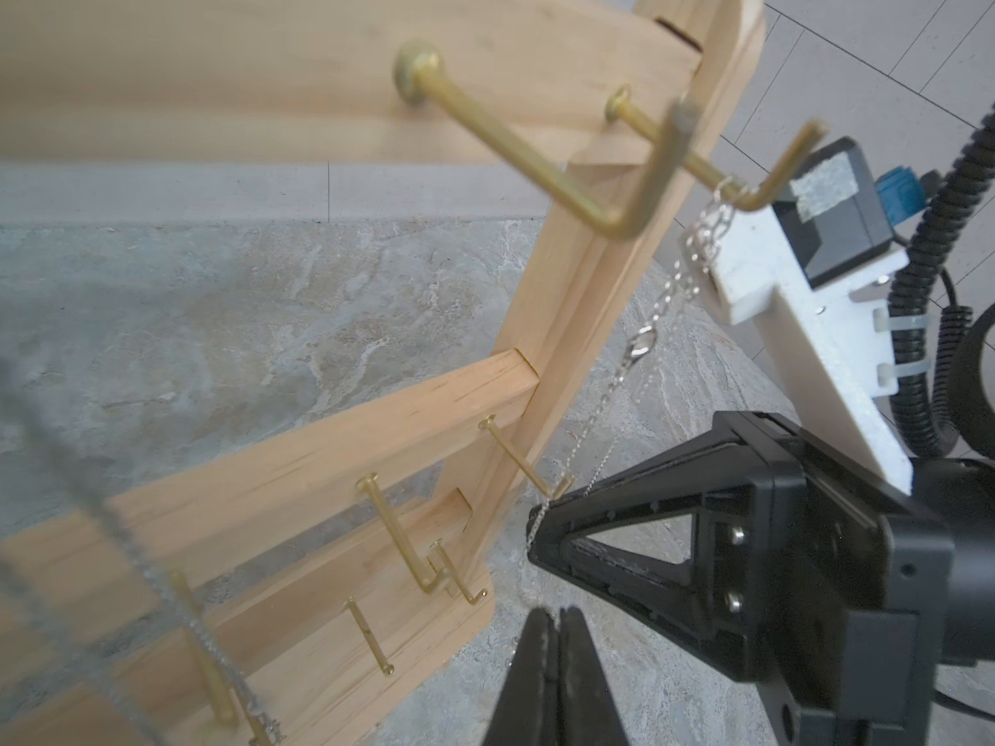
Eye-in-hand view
sideways and vertical correction to aim the gripper at the brass hook at (419, 75)?
[A] 17 mm to the left, 94 mm up [B] 17 mm to the left, 94 mm down
A
